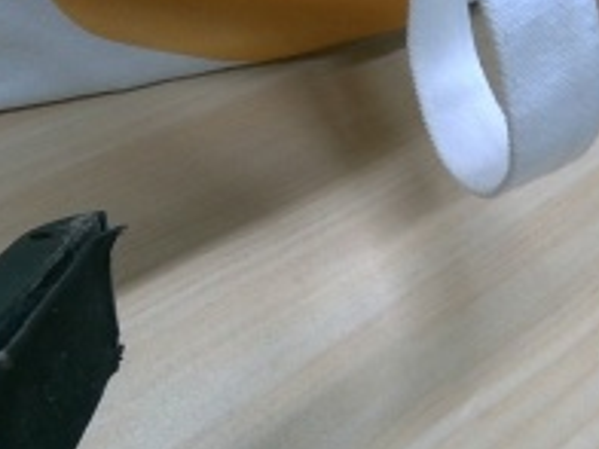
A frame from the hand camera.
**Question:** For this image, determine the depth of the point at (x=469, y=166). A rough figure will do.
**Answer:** 17 centimeters or so.

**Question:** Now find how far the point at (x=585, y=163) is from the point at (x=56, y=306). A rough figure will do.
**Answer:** Estimated: 18 centimeters.

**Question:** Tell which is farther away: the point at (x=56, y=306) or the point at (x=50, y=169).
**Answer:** That's the point at (x=50, y=169).

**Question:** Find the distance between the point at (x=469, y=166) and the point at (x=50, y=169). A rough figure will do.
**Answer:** Close to 11 centimeters.

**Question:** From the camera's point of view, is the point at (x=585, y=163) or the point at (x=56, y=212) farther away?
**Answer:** the point at (x=585, y=163)

